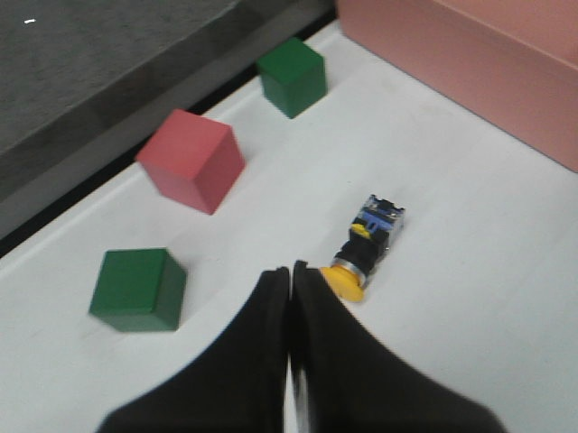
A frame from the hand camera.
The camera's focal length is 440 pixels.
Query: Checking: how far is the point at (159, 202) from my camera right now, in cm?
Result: About 41.8 centimetres
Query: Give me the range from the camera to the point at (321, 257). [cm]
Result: About 36.5 centimetres
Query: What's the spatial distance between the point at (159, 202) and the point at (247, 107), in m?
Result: About 0.136 metres
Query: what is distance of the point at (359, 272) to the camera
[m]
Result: About 0.321 metres
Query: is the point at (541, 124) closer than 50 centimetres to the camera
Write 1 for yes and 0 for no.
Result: 1
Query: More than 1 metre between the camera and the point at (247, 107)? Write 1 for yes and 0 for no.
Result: 0
